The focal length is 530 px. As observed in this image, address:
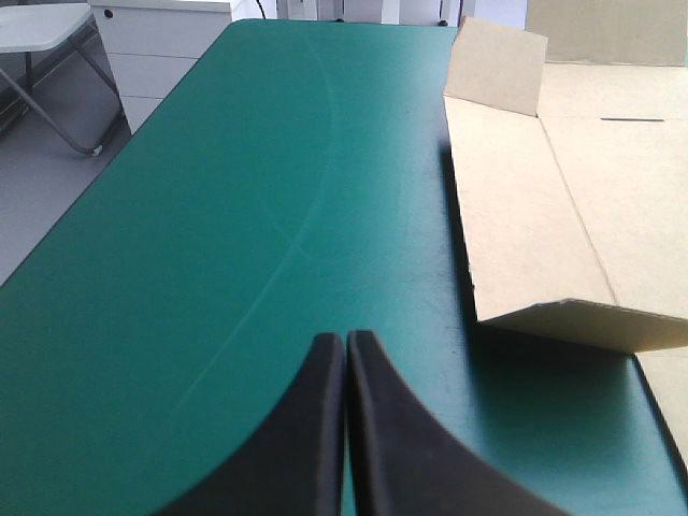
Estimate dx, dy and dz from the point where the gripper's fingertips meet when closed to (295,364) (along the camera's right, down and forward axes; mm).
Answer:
(-28, 46, 190)

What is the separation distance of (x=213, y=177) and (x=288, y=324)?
0.163 metres

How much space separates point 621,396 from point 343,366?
10.35 inches

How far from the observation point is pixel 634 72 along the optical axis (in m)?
0.579

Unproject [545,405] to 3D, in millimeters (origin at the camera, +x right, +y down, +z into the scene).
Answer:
(112, 96, 295)

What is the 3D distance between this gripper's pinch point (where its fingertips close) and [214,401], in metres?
0.196

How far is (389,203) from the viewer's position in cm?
41.7

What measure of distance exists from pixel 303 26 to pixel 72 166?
162.4cm

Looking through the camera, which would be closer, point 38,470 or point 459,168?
point 38,470

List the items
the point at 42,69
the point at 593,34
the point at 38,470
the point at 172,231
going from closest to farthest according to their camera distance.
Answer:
the point at 38,470 < the point at 172,231 < the point at 593,34 < the point at 42,69

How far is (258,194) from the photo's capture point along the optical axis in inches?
16.63

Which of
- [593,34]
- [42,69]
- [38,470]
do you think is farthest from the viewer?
[42,69]

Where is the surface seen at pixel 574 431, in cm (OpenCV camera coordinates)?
(12.4, 10.6, 28.4)

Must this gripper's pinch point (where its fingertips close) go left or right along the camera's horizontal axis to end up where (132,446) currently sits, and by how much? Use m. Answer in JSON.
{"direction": "left", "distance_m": 0.107}

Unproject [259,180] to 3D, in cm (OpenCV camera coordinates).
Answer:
(-6.7, -4.3, 43.6)

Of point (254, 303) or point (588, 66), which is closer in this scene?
point (254, 303)

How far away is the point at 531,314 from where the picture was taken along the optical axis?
0.300 metres

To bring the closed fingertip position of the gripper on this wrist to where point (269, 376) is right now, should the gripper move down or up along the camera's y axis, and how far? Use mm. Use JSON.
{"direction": "down", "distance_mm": 51}

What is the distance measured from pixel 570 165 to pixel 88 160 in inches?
76.25

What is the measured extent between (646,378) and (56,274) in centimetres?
37.2

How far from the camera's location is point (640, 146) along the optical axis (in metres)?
0.477

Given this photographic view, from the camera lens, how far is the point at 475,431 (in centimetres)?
28.3

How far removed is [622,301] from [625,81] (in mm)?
321

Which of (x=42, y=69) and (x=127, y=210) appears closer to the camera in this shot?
(x=127, y=210)

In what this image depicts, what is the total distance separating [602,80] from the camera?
0.565 metres

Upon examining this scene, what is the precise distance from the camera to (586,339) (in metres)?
0.315

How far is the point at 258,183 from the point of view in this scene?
43.3 centimetres
